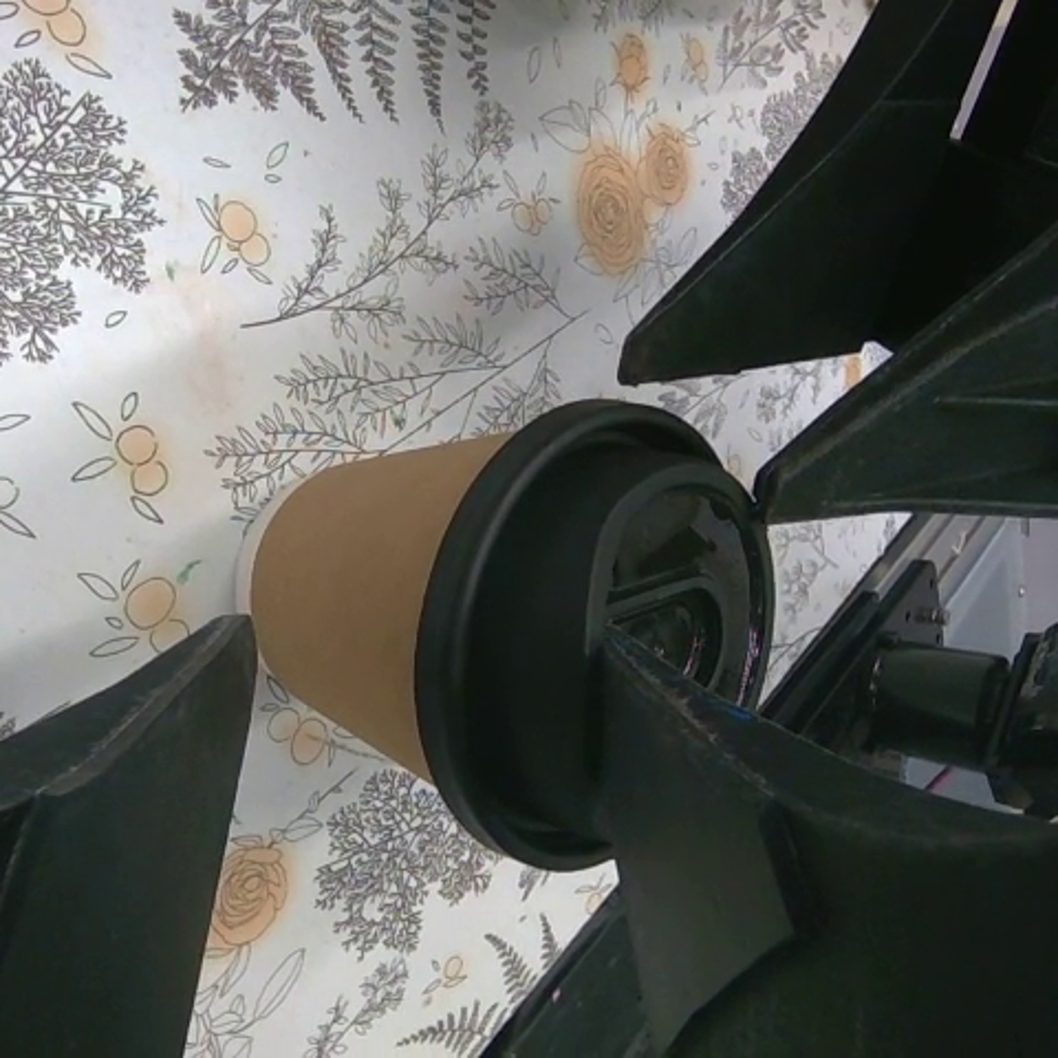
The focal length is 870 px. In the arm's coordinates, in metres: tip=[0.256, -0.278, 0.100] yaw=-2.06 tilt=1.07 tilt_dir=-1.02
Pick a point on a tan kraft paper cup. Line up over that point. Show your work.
Tan kraft paper cup: pixel (340, 549)
Going straight down, the gripper lands at: (415, 641)
Offset right in the image ≈ 0.004 m
Offset up in the image ≈ 0.014 m
Image right, in the arm's axes = (cos(yaw), sin(yaw)) = (cos(-2.06), sin(-2.06)) = (-0.470, -0.883)
Image up, in the arm's axes = (-sin(yaw), cos(yaw)) = (0.883, -0.470)
Move = offset right × image right + offset up × image up = 0.004 × (-0.470, -0.883) + 0.014 × (0.883, -0.470) = (0.010, -0.010) m
Target = tip + move = (0.256, -0.278) + (0.010, -0.010) = (0.266, -0.288) m
Length of the move = √(0.010² + (-0.010)²) = 0.014 m
Lined up already (within 0.02 m)? 0.014 < 0.02, so yes
